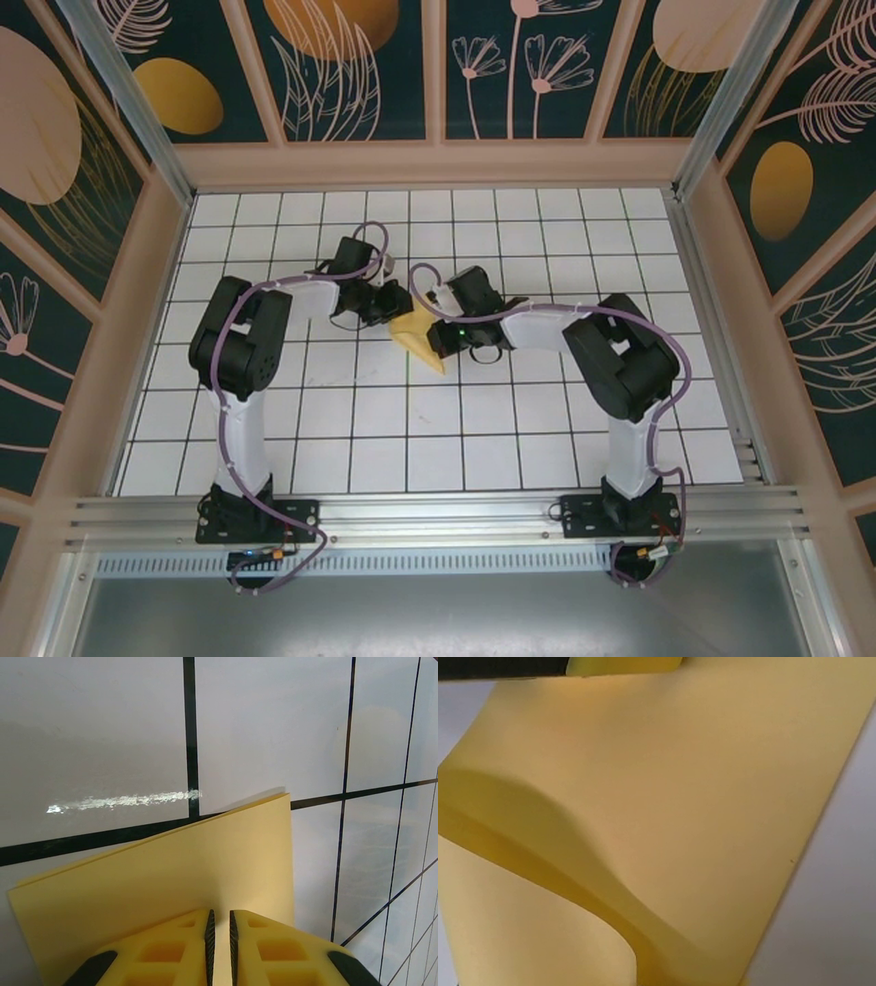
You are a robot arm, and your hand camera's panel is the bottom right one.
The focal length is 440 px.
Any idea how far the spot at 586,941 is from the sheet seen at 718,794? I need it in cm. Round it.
5 cm
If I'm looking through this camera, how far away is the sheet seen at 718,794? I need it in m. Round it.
0.10 m
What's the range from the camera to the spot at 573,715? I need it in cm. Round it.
12 cm
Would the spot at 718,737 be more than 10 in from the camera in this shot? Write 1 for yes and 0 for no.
0
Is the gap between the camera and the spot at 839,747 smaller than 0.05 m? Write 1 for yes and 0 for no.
0
